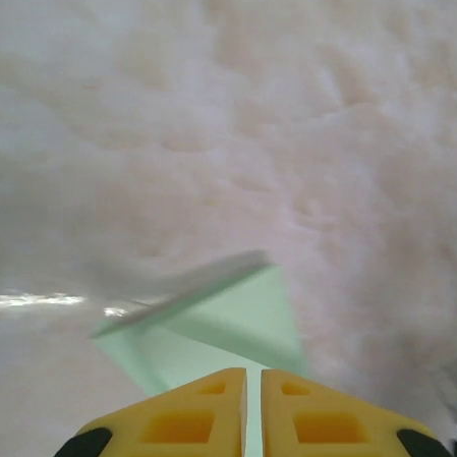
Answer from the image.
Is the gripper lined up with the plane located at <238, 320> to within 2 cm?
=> no
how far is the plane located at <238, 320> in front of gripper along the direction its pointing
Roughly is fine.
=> approximately 3 in
